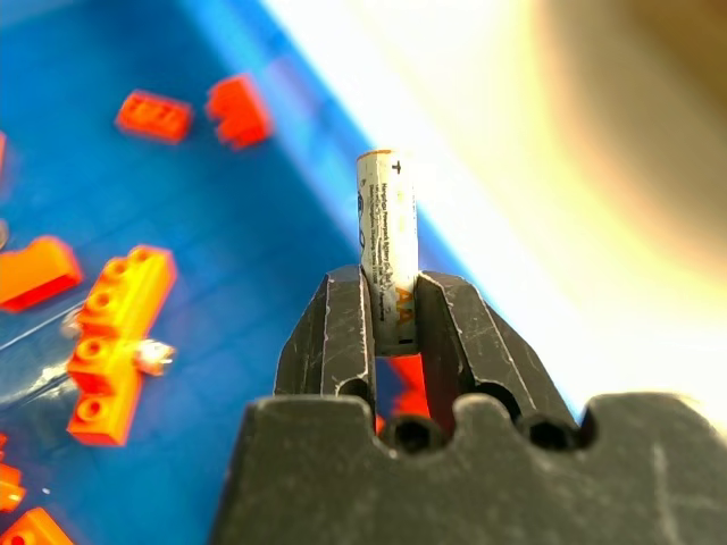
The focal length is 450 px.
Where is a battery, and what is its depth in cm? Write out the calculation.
Pixel: (386, 243)
Edge pixels: (384, 149), (393, 356)
Apparent size = √((393 - 384)² + (356 - 149)²) = 207 px
Real size ≈ 4.8 cm
Distance = focal length · real size / apparent size = 450 · 4.8 / 207 = 10.4 cm
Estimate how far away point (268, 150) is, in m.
0.238
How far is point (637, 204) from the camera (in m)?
0.265
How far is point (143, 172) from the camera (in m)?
0.227
